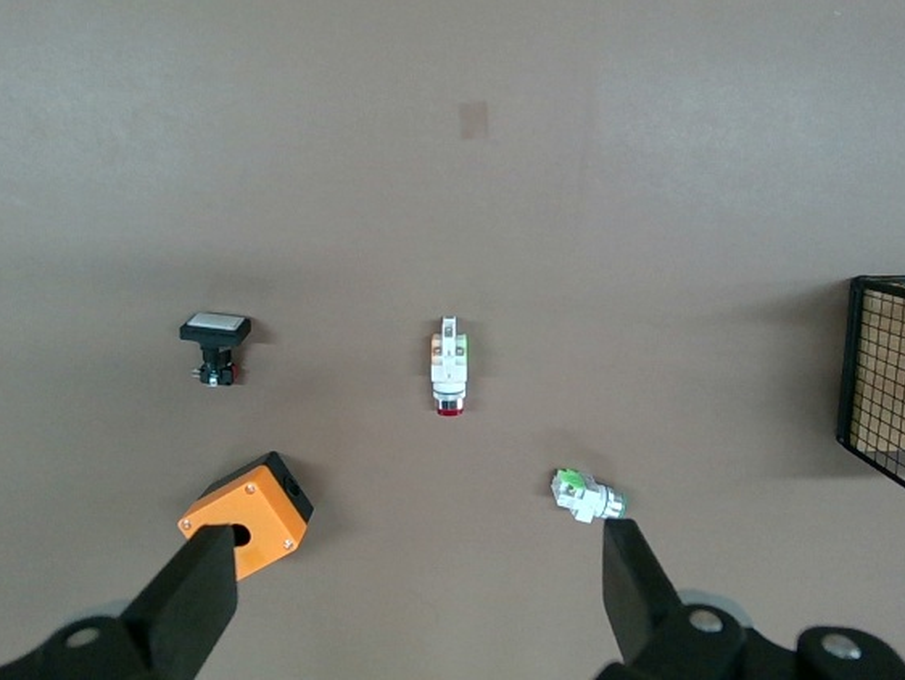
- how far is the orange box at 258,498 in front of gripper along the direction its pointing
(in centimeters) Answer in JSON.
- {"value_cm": 33.9}
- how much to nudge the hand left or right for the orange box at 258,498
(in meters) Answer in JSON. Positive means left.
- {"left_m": 0.159}
